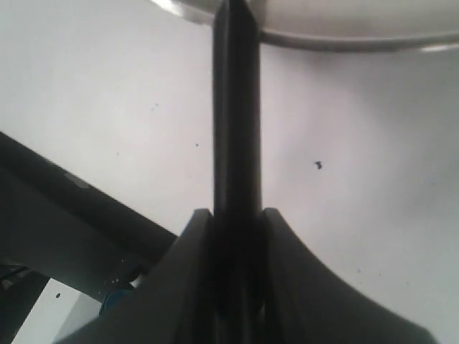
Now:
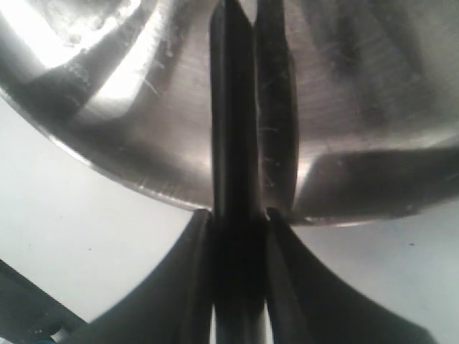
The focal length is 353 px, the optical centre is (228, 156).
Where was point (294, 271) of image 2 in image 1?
on the gripper
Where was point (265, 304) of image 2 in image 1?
on the gripper
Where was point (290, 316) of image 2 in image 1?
on the gripper
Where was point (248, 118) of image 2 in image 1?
moved
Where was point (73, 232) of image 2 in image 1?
[180, 109]
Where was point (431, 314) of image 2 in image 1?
out of view
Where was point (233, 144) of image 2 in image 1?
moved
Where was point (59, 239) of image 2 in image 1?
[160, 122]
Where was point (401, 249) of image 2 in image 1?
out of view
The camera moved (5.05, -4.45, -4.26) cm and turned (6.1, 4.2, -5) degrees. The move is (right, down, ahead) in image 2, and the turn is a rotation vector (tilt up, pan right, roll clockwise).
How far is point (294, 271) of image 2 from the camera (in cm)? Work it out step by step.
Match in image 1: it moves with the camera, so can't triangulate
Estimated depth ≈ 8.2 cm
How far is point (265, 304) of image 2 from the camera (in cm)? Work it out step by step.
Match in image 1: it moves with the camera, so can't triangulate
Estimated depth ≈ 9.8 cm
